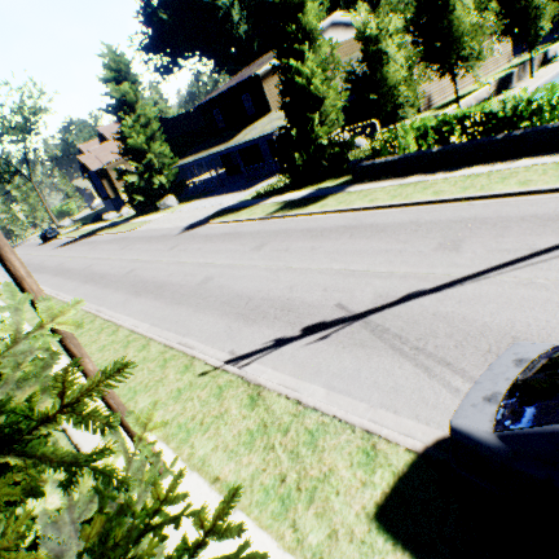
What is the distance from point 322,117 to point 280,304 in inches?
650

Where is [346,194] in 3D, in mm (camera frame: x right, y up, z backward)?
(2896, 3552, -18550)

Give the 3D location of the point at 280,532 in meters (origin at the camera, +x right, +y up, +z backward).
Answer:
(0.01, -3.04, -4.62)

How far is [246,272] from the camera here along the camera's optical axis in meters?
14.4

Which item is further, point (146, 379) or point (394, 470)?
point (146, 379)

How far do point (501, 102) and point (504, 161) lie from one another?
1976mm

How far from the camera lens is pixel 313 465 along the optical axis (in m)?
5.39

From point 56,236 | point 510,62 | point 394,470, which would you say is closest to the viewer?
point 394,470

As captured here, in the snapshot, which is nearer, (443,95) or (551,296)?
(551,296)

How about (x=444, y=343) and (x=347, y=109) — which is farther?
(x=347, y=109)

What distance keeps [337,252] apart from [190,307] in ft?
16.2

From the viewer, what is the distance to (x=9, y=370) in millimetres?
2366

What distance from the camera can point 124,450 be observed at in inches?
116

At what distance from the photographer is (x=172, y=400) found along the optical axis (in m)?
8.30

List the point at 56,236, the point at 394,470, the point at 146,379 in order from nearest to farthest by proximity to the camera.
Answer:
the point at 394,470
the point at 146,379
the point at 56,236

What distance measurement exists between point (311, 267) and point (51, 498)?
28.2ft

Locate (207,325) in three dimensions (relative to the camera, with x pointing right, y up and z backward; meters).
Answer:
(-2.00, -1.33, -11.48)

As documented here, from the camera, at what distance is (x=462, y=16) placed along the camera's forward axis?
67.1 ft

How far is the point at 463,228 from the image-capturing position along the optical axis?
11.0 meters

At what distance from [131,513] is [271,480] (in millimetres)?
3258

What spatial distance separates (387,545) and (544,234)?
777 centimetres

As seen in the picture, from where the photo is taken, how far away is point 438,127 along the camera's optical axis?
16569 millimetres

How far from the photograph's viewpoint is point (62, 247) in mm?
45085
